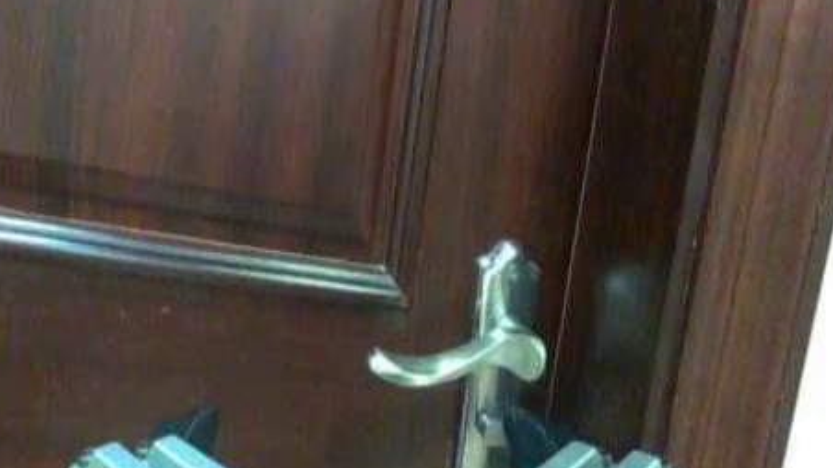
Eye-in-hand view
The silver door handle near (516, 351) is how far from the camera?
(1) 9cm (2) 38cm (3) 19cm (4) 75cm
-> (2) 38cm
